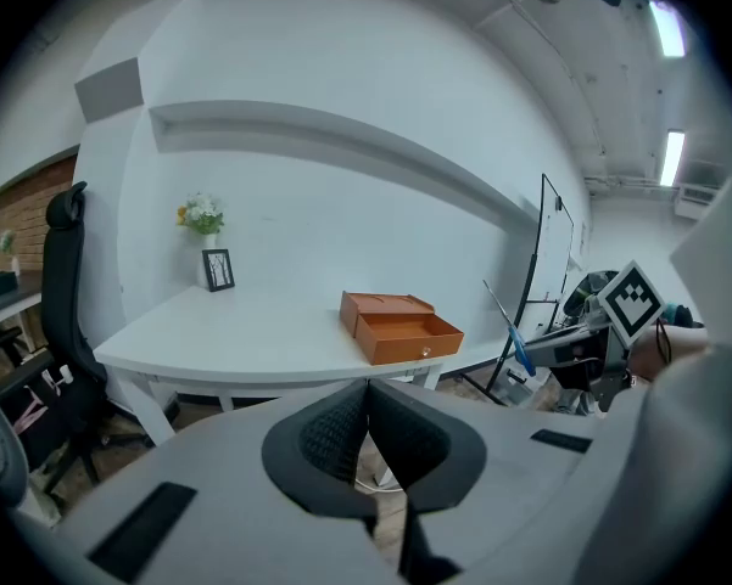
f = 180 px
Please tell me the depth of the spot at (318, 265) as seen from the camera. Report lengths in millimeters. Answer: 665 millimeters.
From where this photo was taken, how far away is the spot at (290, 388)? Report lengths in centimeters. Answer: 23.7 centimeters.
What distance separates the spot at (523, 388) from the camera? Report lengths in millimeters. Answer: 1048 millimeters.
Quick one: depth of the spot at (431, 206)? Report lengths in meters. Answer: 0.757 meters.
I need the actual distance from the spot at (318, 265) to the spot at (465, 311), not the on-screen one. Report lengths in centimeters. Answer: 92.0 centimeters.
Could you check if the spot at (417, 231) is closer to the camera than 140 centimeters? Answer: Yes.
